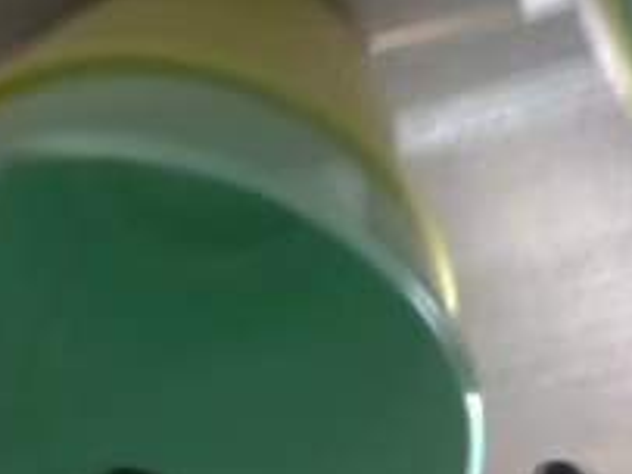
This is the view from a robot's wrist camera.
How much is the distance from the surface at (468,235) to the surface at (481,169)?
17 mm.
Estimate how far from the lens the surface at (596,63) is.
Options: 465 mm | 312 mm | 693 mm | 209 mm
209 mm
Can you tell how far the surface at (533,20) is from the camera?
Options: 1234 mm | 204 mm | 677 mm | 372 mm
204 mm
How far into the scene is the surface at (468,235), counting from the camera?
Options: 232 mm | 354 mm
232 mm
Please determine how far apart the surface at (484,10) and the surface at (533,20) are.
10 mm.
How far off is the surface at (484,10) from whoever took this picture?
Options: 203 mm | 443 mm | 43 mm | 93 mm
203 mm
